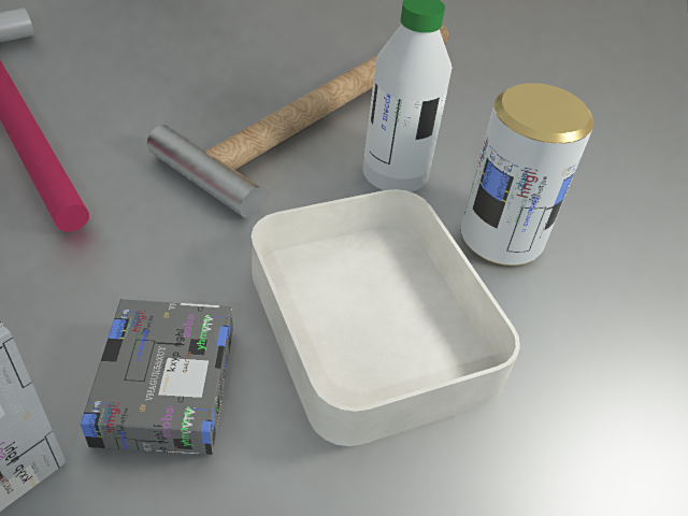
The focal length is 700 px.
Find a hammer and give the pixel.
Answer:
[257, 140]

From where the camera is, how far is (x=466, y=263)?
1.554 ft

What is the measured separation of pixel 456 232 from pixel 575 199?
0.388 feet

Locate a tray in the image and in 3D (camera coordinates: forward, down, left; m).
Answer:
(378, 315), at (0.482, 0.040, -0.024)

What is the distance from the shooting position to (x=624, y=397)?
1.492 feet

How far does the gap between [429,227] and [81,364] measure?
0.257 meters

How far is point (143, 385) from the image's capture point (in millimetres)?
401

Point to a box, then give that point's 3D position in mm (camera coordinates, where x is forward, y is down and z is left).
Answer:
(160, 378), at (405, 70, 106)

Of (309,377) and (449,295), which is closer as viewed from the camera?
(309,377)

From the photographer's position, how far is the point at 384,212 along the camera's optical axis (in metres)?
0.532

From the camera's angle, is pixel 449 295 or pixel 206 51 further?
pixel 206 51

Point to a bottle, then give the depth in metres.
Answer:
(407, 100), 0.514 metres

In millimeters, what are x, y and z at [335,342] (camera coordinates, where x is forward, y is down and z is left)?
(463, 56, 5)

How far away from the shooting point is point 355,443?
414mm

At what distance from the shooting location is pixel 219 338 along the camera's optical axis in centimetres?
42.9

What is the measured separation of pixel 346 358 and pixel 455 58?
16.16 inches

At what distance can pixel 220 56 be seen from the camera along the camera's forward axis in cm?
70.3

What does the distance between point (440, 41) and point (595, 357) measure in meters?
0.247

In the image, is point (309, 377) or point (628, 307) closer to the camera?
point (309, 377)

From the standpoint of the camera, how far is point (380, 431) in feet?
1.355

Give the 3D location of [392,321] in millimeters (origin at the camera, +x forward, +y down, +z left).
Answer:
(479, 44, -34)
